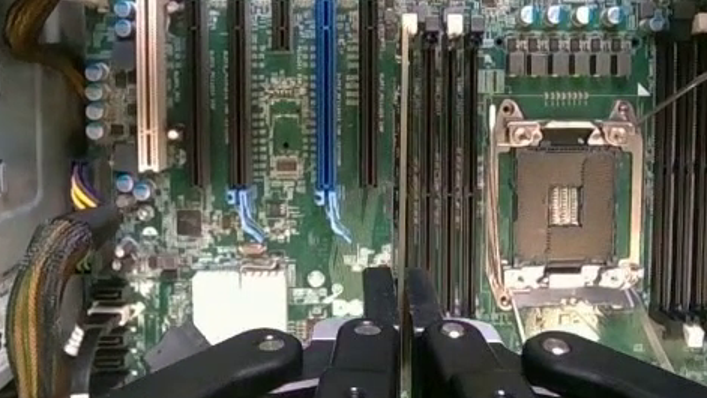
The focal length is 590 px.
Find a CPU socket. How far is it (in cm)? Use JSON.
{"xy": [563, 202], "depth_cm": 28.7}
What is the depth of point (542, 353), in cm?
10.1
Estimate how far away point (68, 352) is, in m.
0.284
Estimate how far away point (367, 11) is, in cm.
27.5
